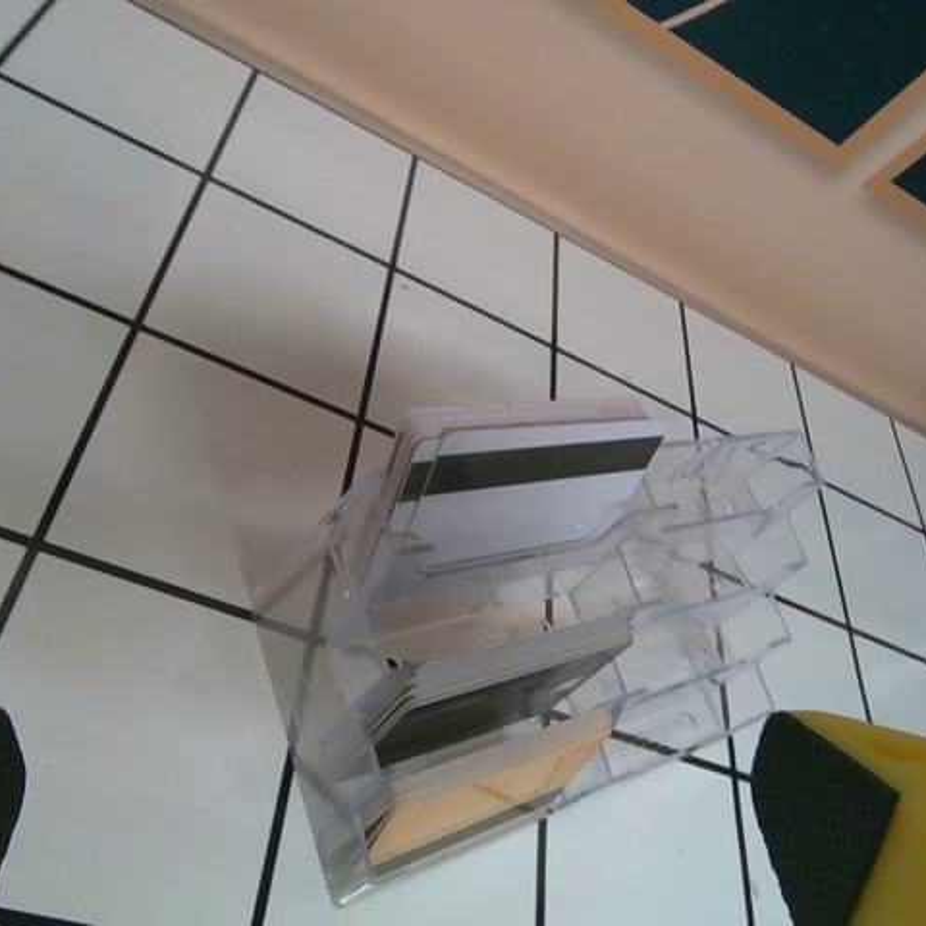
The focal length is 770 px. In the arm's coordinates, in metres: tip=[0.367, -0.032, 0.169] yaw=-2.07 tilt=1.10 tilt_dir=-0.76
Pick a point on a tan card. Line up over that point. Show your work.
Tan card: at (485, 801)
Spot straight below the gripper: (125, 865)
Gap right in the picture ≈ 0.097 m
Gap up in the picture ≈ 0.020 m
Picture right, in the arm's axes = (cos(yaw), sin(yaw)) = (cos(-2.07), sin(-2.07)) = (-0.479, -0.878)
Picture up, in the arm's axes = (-sin(yaw), cos(yaw)) = (0.878, -0.479)
Move = gap right * picture right + gap up * picture up = 0.097 * (-0.479, -0.878) + 0.020 * (0.878, -0.479) = (-0.029, -0.095) m
New position = tip + move = (0.367, -0.032) + (-0.029, -0.095) = (0.338, -0.127) m
Length of the move = sqrt((-0.029)^2 + (-0.095)^2) = 0.099 m
Lined up already (within 0.02 m)? 0.099 >= 0.02, so no
